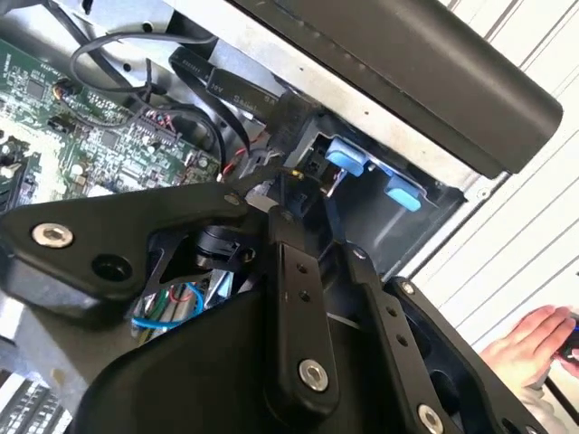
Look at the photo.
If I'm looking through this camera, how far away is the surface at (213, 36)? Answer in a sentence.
The surface at (213, 36) has a depth from the camera of 176 mm.

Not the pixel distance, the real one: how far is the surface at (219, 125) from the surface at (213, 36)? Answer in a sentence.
The direct distance between the surface at (219, 125) and the surface at (213, 36) works out to 115 mm.

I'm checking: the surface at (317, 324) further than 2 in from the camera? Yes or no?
yes

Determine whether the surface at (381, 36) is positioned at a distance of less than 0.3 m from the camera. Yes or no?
yes

